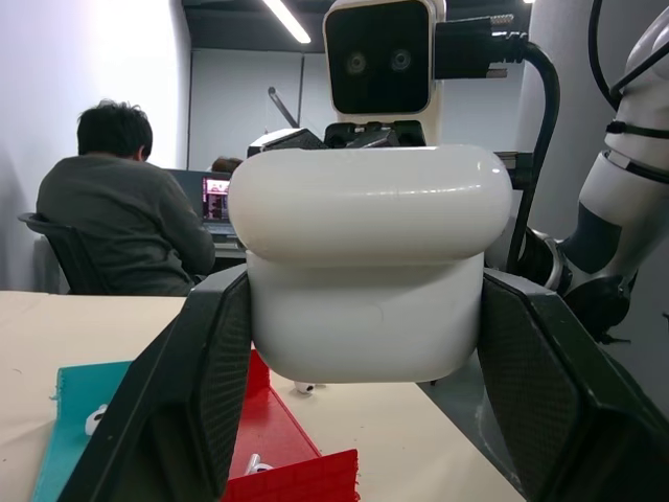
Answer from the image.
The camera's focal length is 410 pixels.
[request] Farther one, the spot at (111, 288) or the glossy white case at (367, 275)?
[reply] the spot at (111, 288)
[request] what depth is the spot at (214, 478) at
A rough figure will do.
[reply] Roughly 67 millimeters.
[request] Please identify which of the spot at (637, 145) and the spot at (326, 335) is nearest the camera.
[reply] Closer: the spot at (326, 335)
